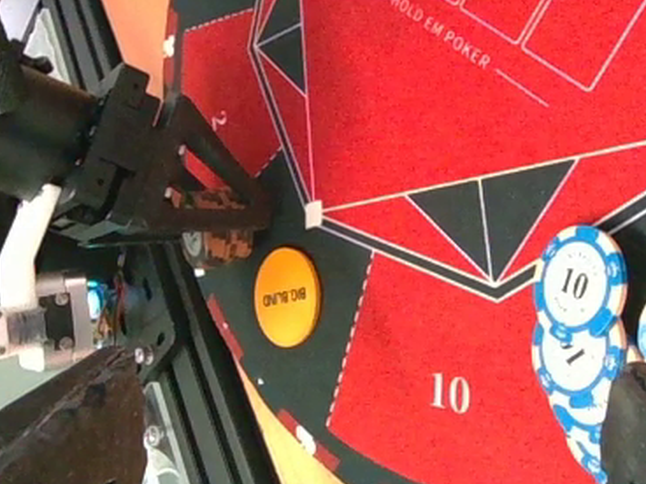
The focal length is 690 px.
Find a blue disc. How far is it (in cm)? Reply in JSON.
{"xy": [583, 283], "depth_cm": 22.7}
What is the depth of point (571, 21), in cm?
25.1
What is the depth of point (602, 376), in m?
0.21
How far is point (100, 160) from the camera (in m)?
0.28
